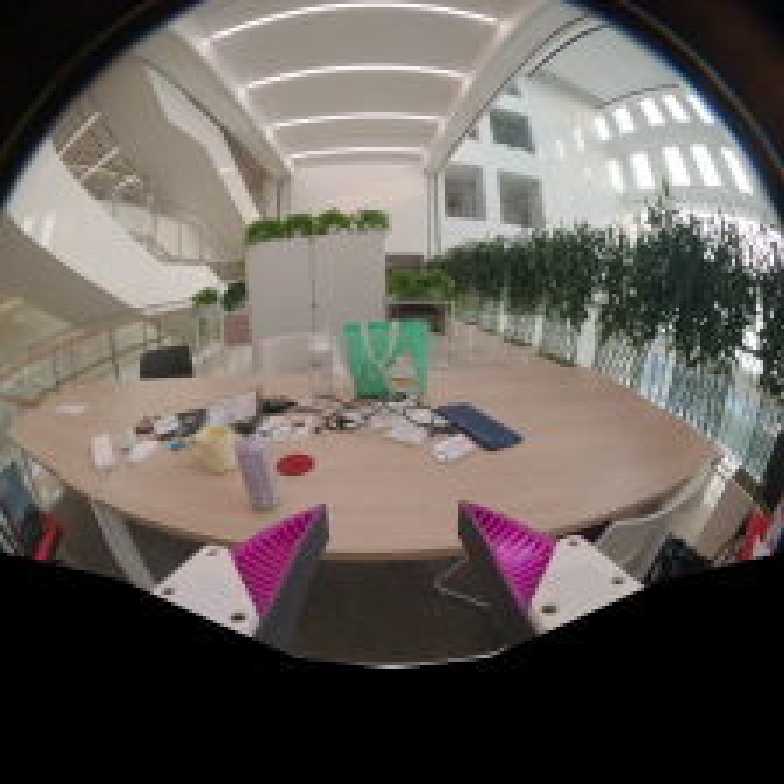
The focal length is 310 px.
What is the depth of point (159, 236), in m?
3.865
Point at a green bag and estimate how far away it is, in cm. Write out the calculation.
Pixel: (386, 358)
Endpoints: (348, 360), (425, 360)
Apparent size = 425 − 348 = 77 px
Real size ≈ 26.2 cm
Distance from the camera = focal length × real size ÷ apparent size = 310 × 26.2 ÷ 77 = 105.5 cm
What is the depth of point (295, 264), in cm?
323.6
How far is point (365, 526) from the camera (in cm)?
47.0
